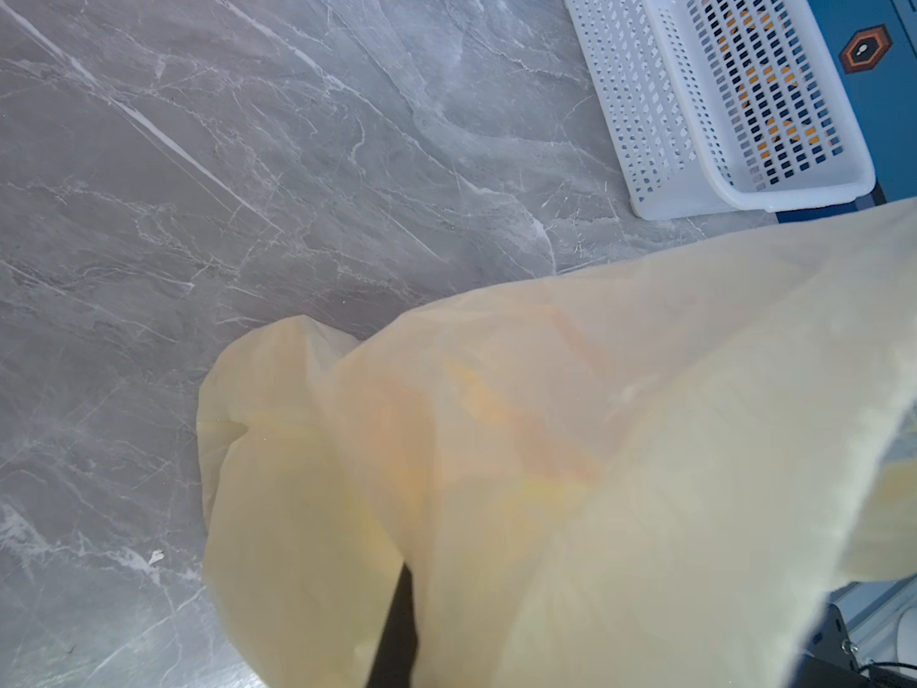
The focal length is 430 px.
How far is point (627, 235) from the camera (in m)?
0.443
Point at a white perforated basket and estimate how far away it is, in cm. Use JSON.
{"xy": [734, 131], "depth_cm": 52.3}
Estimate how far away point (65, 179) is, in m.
0.272
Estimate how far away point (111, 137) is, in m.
0.287
